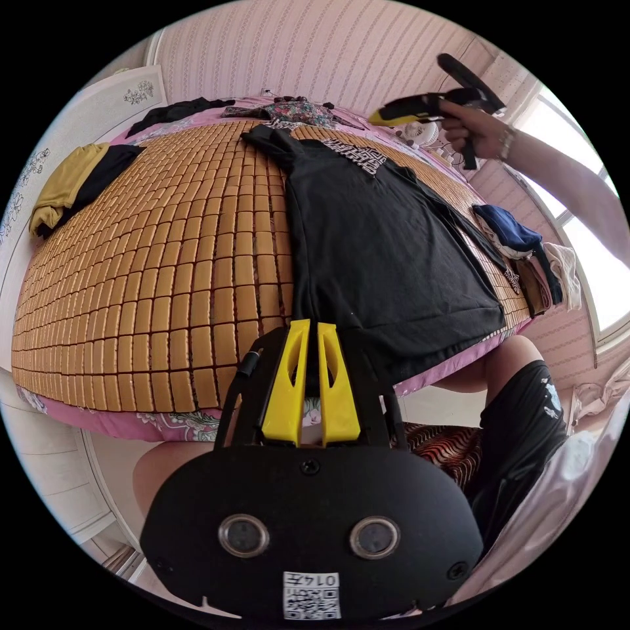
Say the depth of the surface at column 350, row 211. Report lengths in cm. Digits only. 24.7
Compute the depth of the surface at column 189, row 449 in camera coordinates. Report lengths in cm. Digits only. 12.4
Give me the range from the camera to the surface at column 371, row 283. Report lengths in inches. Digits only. 8.1
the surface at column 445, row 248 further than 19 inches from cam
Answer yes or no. no
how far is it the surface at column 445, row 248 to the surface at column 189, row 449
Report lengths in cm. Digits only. 47.5
